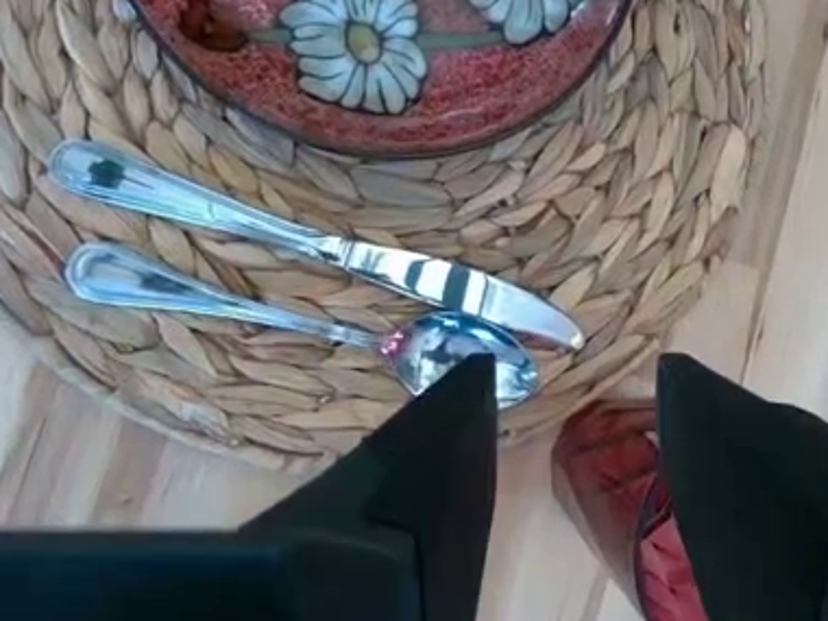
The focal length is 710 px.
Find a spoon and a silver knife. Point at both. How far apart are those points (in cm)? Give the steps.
Spoon: at (120, 279), depth ≈ 26.4 cm
Silver knife: at (96, 171), depth ≈ 26.2 cm
Gap across the image ≈ 4.1 cm
Depth gap = 26.4 - 26.2 = 0.2 cm
Straight-line distance = sqrt(gap across the image^2 + depth gap^2) = sqrt(4.1^2 + 0.2^2) = 4.1 cm
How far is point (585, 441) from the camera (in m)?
0.287
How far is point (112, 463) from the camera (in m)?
0.270
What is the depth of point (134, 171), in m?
0.265
